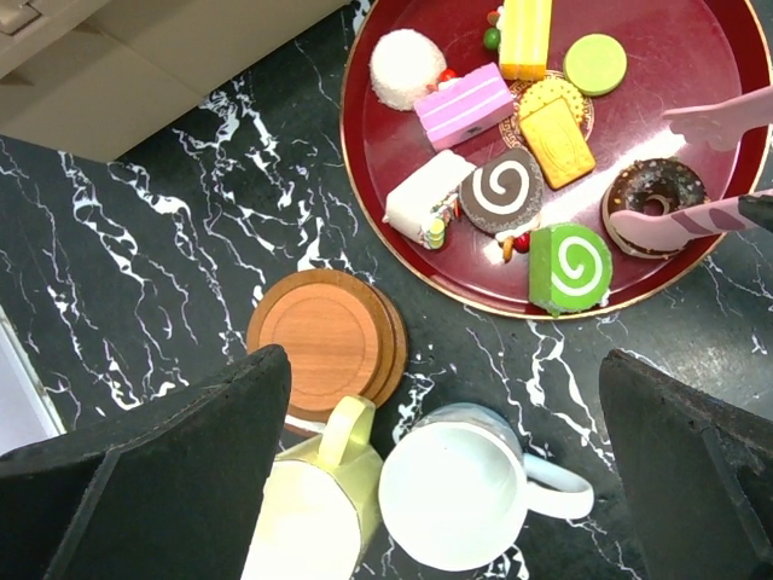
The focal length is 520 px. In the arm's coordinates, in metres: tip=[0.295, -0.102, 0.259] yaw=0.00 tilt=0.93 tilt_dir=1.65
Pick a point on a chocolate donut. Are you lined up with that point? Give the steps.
Chocolate donut: at (657, 180)
Going straight down, the gripper lands at: (482, 334)
Offset right in the image ≈ 0.119 m
Offset up in the image ≈ 0.104 m
Image right, in the arm's axes = (cos(yaw), sin(yaw)) = (cos(0.00), sin(0.00)) = (1.000, 0.000)
Image up, in the arm's axes = (-sin(yaw), cos(yaw)) = (0.000, 1.000)
Move = offset right * image right + offset up * image up = 0.119 * (1.000, 0.000) + 0.104 * (0.000, 1.000) = (0.119, 0.104) m
Goal = tip + move = (0.295, -0.102) + (0.119, 0.104) = (0.414, 0.002) m
Distance to move = sqrt(0.119^2 + 0.104^2) = 0.158 m
Lined up (within 0.02 m)? 0.158 >= 0.02, so no
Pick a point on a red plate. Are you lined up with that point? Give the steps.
Red plate: at (692, 41)
Going straight down, the gripper lands at: (482, 334)
Offset right in the image ≈ 0.154 m
Offset up in the image ≈ 0.214 m
Image right, in the arm's axes = (cos(yaw), sin(yaw)) = (cos(0.00), sin(0.00)) = (1.000, 0.000)
Image up, in the arm's axes = (-sin(yaw), cos(yaw)) = (0.000, 1.000)
Move = offset right * image right + offset up * image up = 0.154 * (1.000, 0.000) + 0.214 * (0.000, 1.000) = (0.154, 0.214) m
Goal = tip + move = (0.295, -0.102) + (0.154, 0.214) = (0.449, 0.112) m
Distance to move = sqrt(0.154^2 + 0.214^2) = 0.264 m
Lined up (within 0.02 m)? 0.264 >= 0.02, so no
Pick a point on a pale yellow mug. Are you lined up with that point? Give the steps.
Pale yellow mug: at (319, 518)
Going straight down, the gripper lands at: (482, 334)
Offset right in the image ≈ -0.085 m
Offset up in the image ≈ -0.100 m
Image right, in the arm's axes = (cos(yaw), sin(yaw)) = (cos(0.00), sin(0.00)) = (1.000, 0.000)
Image up, in the arm's axes = (-sin(yaw), cos(yaw)) = (0.000, 1.000)
Move = offset right * image right + offset up * image up = -0.085 * (1.000, 0.000) + (-0.100) * (0.000, 1.000) = (-0.085, -0.100) m
Goal = tip + move = (0.295, -0.102) + (-0.085, -0.100) = (0.210, -0.202) m
Distance to move = sqrt((-0.085)^2 + (-0.100)^2) = 0.131 m
Lined up (within 0.02 m)? 0.131 >= 0.02, so no
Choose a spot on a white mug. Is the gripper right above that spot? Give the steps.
White mug: at (458, 489)
Going straight down, the gripper lands at: (482, 334)
Offset right in the image ≈ -0.012 m
Offset up in the image ≈ -0.096 m
Image right, in the arm's axes = (cos(yaw), sin(yaw)) = (cos(0.00), sin(0.00)) = (1.000, 0.000)
Image up, in the arm's axes = (-sin(yaw), cos(yaw)) = (0.000, 1.000)
Move = offset right * image right + offset up * image up = -0.012 * (1.000, 0.000) + (-0.096) * (0.000, 1.000) = (-0.012, -0.096) m
Goal = tip + move = (0.295, -0.102) + (-0.012, -0.096) = (0.283, -0.198) m
Distance to move = sqrt((-0.012)^2 + (-0.096)^2) = 0.097 m
Lined up (within 0.02 m)? 0.097 >= 0.02, so no
